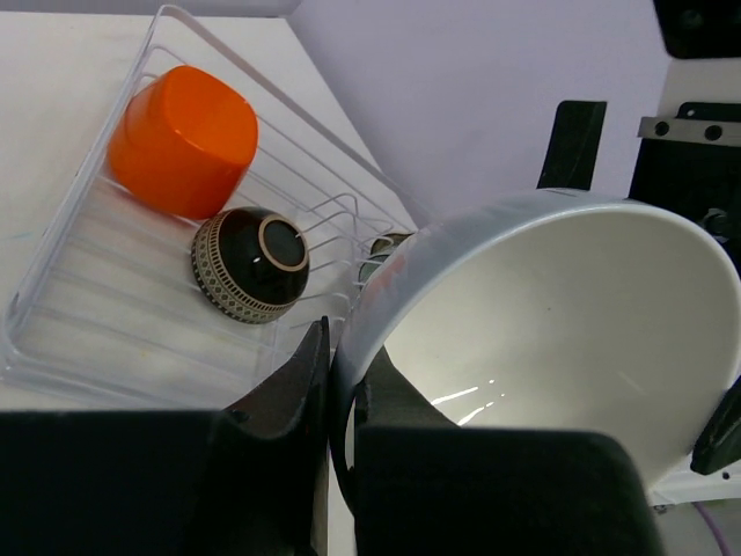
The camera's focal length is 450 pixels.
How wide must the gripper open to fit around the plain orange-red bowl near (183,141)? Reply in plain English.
About 4.0 in across.
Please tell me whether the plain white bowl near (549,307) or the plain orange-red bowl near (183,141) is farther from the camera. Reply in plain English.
The plain orange-red bowl is further.
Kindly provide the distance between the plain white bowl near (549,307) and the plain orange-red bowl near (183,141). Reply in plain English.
Looks like 11.6 in.
